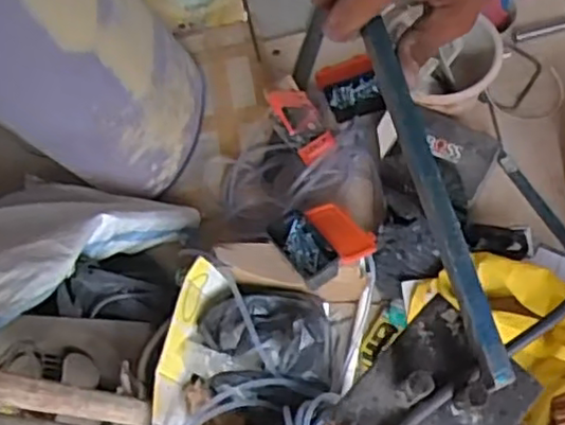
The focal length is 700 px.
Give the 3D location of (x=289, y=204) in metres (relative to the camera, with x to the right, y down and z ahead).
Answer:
(0.016, -0.016, 1.396)

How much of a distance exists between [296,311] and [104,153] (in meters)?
0.482

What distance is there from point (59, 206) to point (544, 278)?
0.930 metres

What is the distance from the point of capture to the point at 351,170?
4.892 ft

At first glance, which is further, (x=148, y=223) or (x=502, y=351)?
(x=148, y=223)

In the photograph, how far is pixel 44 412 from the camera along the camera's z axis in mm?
998

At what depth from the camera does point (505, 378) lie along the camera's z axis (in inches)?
13.05

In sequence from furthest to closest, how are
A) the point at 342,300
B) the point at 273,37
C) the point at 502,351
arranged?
the point at 273,37 → the point at 342,300 → the point at 502,351

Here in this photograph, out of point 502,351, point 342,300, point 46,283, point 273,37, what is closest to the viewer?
point 502,351

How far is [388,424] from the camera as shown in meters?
0.357

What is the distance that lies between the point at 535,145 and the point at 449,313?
3.984 ft

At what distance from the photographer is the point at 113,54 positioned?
4.369 ft

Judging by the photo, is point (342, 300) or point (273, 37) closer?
point (342, 300)

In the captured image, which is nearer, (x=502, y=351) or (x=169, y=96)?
(x=502, y=351)

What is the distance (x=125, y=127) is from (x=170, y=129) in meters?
0.129

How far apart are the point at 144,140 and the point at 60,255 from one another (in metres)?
0.339

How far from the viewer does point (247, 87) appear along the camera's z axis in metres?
1.685

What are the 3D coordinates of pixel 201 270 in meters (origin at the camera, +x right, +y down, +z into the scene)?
(-0.136, 0.101, 1.222)

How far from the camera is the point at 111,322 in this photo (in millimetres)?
1311

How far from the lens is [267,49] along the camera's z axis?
1710 millimetres

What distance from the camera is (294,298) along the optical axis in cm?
125.3

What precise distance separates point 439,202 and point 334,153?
111.2 centimetres

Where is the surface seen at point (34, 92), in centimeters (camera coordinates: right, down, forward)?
(-40.8, -19.8, 123.8)
